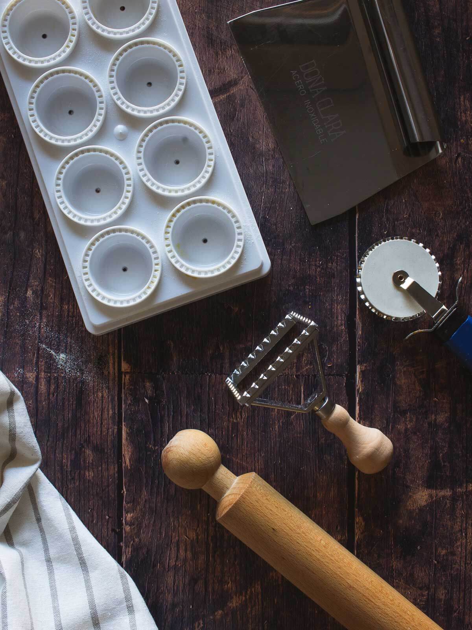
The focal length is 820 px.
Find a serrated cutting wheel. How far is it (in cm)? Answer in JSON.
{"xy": [384, 271], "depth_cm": 58.9}
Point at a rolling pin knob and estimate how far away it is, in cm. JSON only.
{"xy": [196, 463], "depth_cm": 53.8}
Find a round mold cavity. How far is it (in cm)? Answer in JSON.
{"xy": [121, 266], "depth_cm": 57.9}
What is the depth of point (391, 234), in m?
0.601
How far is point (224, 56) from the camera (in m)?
0.598
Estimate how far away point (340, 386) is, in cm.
59.6
